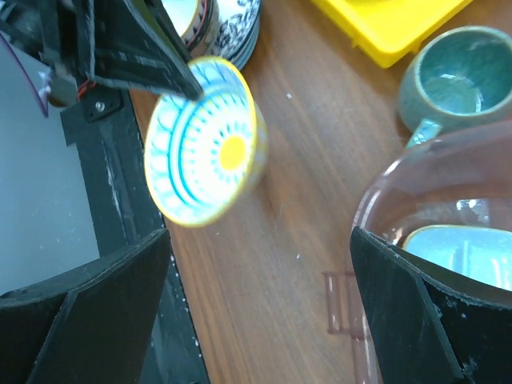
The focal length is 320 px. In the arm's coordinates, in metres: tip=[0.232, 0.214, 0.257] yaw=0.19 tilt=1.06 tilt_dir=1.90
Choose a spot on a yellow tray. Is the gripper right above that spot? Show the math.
Yellow tray: at (388, 28)
Spot straight below the gripper: (311, 244)
Offset right in the image ≈ 0.108 m
Offset up in the image ≈ 0.274 m
Image right, in the arm's axes = (cos(yaw), sin(yaw)) = (cos(0.19), sin(0.19)) = (0.982, 0.189)
Image up, in the arm's axes = (-sin(yaw), cos(yaw)) = (-0.189, 0.982)
Move = offset right × image right + offset up × image up = 0.108 × (0.982, 0.189) + 0.274 × (-0.189, 0.982) = (0.054, 0.289) m
Goal = tip + move = (0.232, 0.214) + (0.054, 0.289) = (0.286, 0.503) m
Length of the move = √(0.054² + 0.289²) = 0.294 m
Lined up (within 0.02 m)? 0.294 ≥ 0.02, so no
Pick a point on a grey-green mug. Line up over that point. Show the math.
Grey-green mug: at (456, 87)
Spot straight below the gripper: (311, 244)
Offset right in the image ≈ 0.172 m
Offset up in the image ≈ 0.177 m
Image right, in the arm's axes = (cos(yaw), sin(yaw)) = (cos(0.19), sin(0.19)) = (0.982, 0.189)
Image up, in the arm's axes = (-sin(yaw), cos(yaw)) = (-0.189, 0.982)
Move = offset right × image right + offset up × image up = 0.172 × (0.982, 0.189) + 0.177 × (-0.189, 0.982) = (0.135, 0.206) m
Goal = tip + move = (0.232, 0.214) + (0.135, 0.206) = (0.367, 0.420) m
Length of the move = √(0.135² + 0.206²) = 0.246 m
Already lined up (within 0.02 m)? 0.246 ≥ 0.02, so no
